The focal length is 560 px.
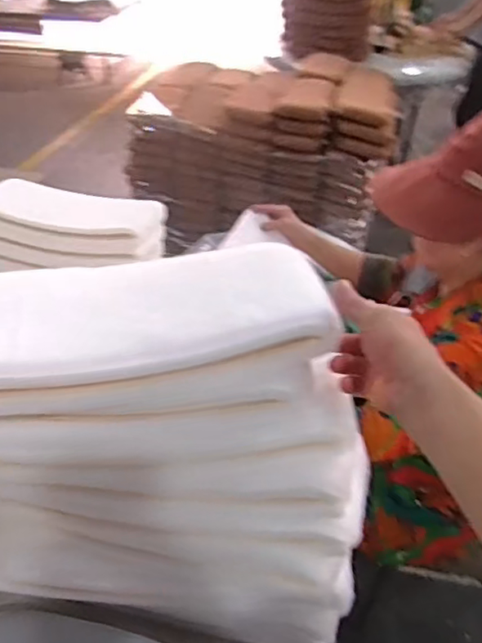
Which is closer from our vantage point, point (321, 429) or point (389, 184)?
point (321, 429)

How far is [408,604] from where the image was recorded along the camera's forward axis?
1.436 meters

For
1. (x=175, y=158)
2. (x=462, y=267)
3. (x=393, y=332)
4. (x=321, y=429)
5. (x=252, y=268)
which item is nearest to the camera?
(x=393, y=332)

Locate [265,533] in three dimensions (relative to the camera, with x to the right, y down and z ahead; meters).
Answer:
(0.027, 0.231, 0.578)

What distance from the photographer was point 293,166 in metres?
2.486

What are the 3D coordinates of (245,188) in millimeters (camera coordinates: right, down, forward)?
(16, -557, 2619)

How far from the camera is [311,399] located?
0.576 m

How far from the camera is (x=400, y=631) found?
1387 mm

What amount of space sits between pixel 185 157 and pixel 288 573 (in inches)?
87.96

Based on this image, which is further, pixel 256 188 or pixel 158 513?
pixel 256 188

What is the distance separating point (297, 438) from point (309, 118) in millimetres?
1988

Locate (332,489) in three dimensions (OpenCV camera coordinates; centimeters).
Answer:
(9.7, 17.8, 56.9)

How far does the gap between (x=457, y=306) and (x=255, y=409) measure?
0.612 metres

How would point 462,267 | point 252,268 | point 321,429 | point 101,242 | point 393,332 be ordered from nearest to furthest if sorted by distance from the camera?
1. point 393,332
2. point 321,429
3. point 252,268
4. point 462,267
5. point 101,242

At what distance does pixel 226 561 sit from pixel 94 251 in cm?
96.2

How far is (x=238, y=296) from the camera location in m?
0.591

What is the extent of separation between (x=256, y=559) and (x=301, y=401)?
0.630ft

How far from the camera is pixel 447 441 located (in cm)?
46.6

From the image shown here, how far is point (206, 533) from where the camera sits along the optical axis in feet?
1.950

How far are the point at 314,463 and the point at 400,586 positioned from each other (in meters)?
1.140

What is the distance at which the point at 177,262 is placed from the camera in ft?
2.193

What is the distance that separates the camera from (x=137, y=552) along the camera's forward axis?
0.639 metres

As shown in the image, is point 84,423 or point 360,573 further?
point 360,573
